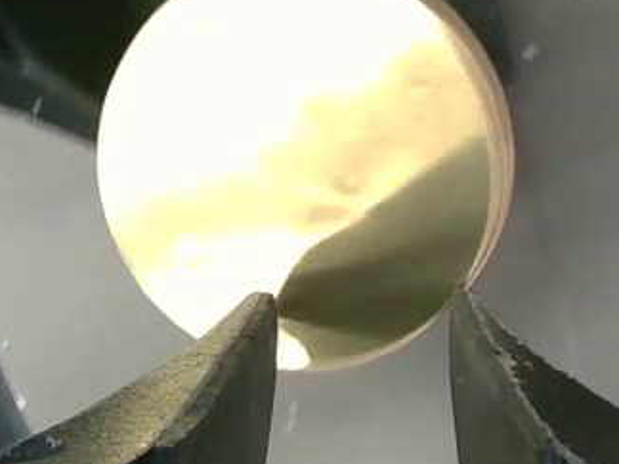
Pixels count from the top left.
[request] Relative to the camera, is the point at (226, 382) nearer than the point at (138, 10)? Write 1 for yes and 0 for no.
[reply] 1
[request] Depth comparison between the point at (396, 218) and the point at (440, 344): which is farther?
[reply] The point at (440, 344) sits farther back.
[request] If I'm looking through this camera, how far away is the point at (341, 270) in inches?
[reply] That's 5.8 in.
